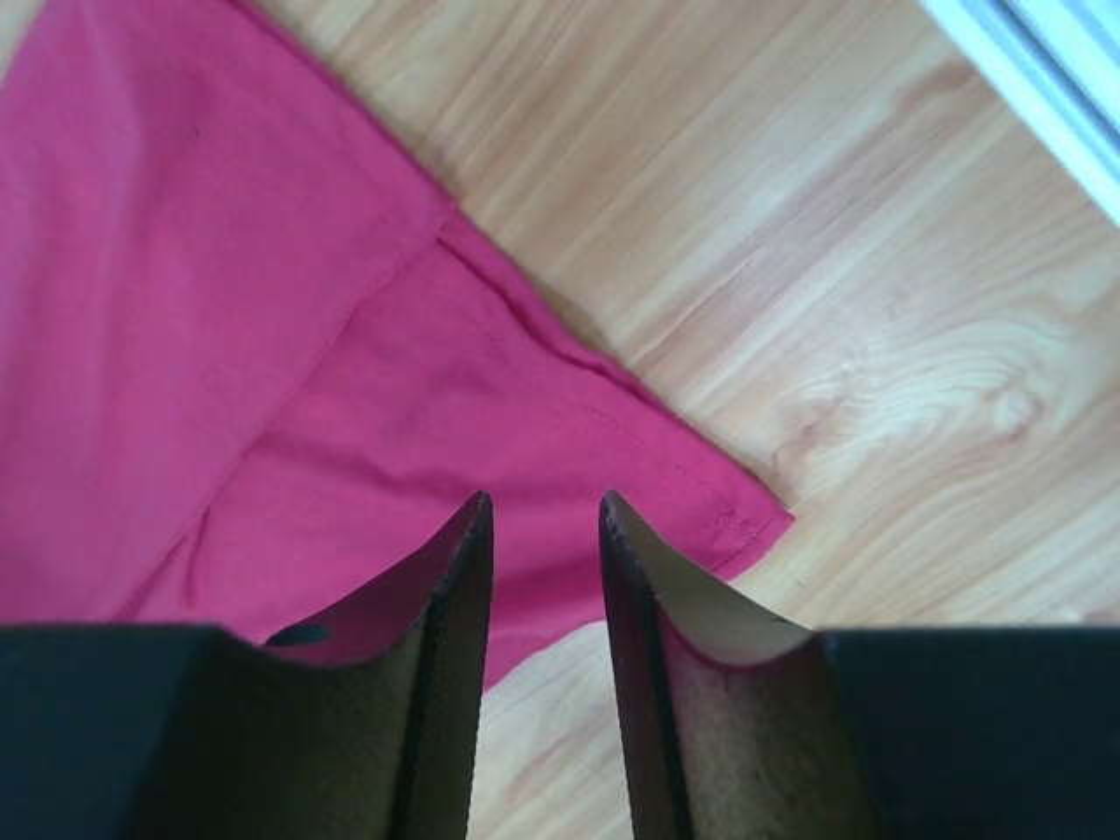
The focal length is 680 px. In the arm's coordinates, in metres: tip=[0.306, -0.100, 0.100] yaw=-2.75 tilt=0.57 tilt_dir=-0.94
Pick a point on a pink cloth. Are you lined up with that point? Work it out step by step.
Pink cloth: pixel (270, 354)
Where the gripper would land: (586, 403)
Offset right in the image ≈ -0.110 m
Offset up in the image ≈ 0.014 m
Image right, in the arm's axes = (cos(yaw), sin(yaw)) = (cos(-2.75), sin(-2.75)) = (-0.924, -0.382)
Image up, in the arm's axes = (-sin(yaw), cos(yaw)) = (0.382, -0.924)
Move = offset right × image right + offset up × image up = -0.110 × (-0.924, -0.382) + 0.014 × (0.382, -0.924) = (0.107, 0.029) m
New position = tip + move = (0.306, -0.100) + (0.107, 0.029) = (0.413, -0.071) m
Distance to move = √(0.107² + 0.029²) = 0.111 m
Lined up (within 0.02 m)? 0.111 ≥ 0.02, so no
